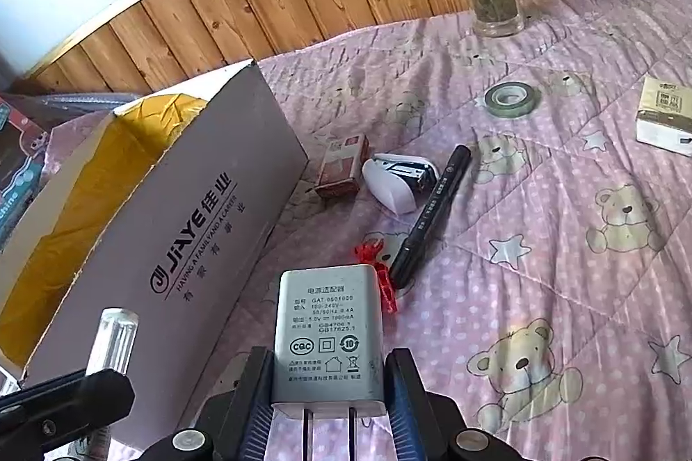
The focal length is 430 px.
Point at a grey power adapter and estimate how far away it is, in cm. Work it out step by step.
Location: (330, 316)
Edges: (275, 367), (381, 362)
Span in the image = sqrt((381 - 275)^2 + (367 - 362)^2) = 106 px
Actual span ≈ 2.9 cm
Distance = focal length * actual span / span in the image = 430 * 2.9 / 106 = 11.8 cm
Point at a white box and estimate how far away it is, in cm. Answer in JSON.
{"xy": [172, 259], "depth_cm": 27.3}
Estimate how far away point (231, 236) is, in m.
0.32
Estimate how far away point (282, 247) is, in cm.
35.1
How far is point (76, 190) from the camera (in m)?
0.41
